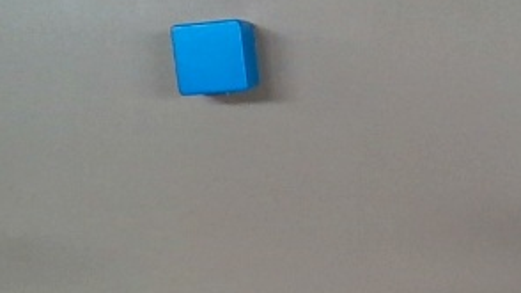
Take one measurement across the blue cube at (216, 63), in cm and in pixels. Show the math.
Real size ~ 5.1 cm
Endpoints: (212, 20), (219, 94)
Size in the image = sqrt((219 - 212)**2 + (94 - 20)**2) = 74 px
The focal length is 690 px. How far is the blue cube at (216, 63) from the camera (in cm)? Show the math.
Distance = focal length * real size / size in the image = 690 * 5.1 / 74 = 47.6 cm
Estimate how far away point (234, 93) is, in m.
0.53
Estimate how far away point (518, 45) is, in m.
0.51
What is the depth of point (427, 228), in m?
0.54
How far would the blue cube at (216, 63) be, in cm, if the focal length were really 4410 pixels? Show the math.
Distance = focal length * real size / size in the image = 4410 * 5.1 / 74 = 303.9 cm
